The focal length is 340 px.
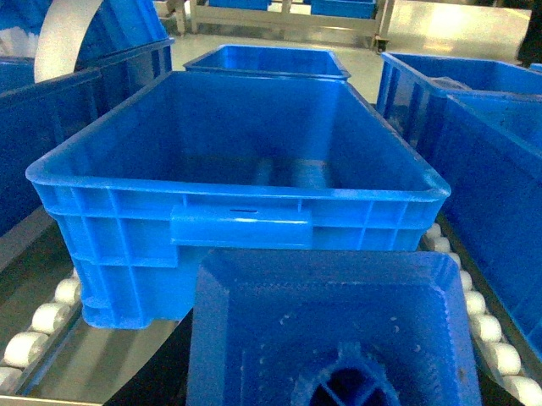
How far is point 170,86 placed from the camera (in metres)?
0.567

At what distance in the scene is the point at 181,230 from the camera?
244mm

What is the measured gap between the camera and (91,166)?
31.4cm

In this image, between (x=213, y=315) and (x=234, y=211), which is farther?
(x=234, y=211)

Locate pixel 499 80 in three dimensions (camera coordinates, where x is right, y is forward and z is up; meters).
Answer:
(0.610, 0.932, 0.363)

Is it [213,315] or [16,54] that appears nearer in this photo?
[213,315]

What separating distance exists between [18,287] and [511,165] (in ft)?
1.875

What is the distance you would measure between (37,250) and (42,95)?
21.5 cm

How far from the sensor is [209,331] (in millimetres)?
65

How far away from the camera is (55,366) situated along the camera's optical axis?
1.051ft

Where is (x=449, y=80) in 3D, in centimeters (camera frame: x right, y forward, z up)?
(39.4, 77.9, 30.3)

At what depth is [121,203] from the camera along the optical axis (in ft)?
0.807

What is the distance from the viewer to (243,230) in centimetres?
24.3

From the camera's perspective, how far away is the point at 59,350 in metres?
0.335

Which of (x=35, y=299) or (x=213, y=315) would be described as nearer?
(x=213, y=315)

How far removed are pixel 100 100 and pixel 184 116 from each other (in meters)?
0.155

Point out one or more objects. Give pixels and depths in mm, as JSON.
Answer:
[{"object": "crate", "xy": [238, 161], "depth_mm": 650}]
